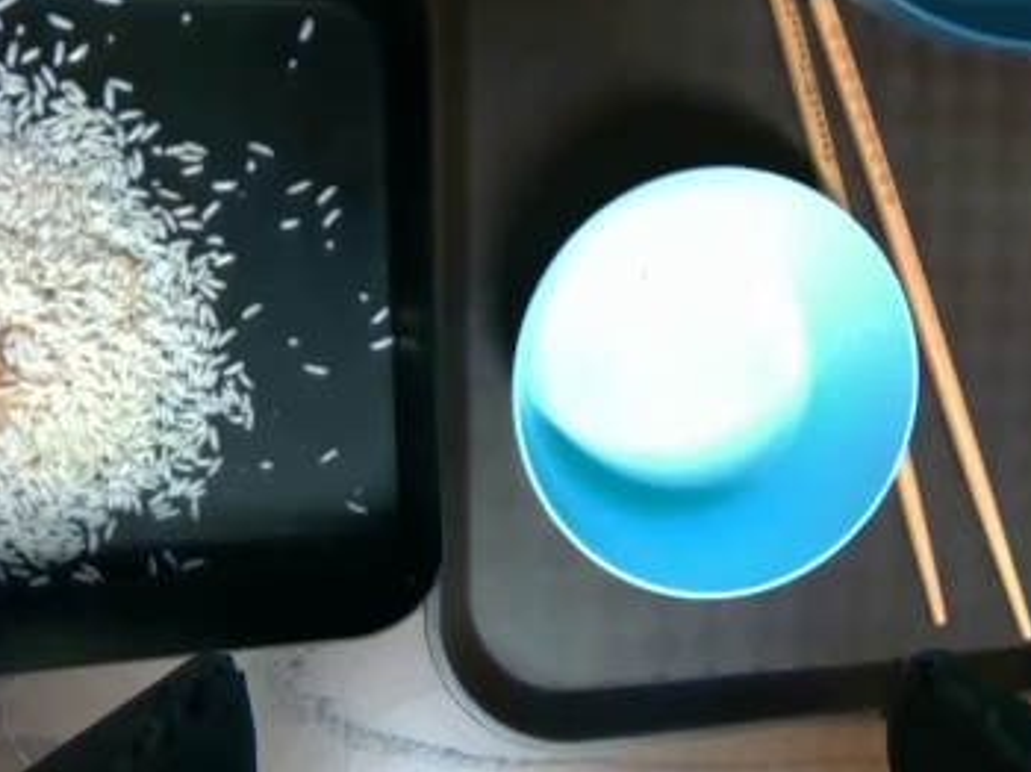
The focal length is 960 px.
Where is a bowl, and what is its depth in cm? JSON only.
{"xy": [717, 337], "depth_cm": 31.1}
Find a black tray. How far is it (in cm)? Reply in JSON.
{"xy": [316, 570], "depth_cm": 29.0}
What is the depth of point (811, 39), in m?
0.312
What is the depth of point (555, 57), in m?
0.295
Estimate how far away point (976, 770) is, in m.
0.072
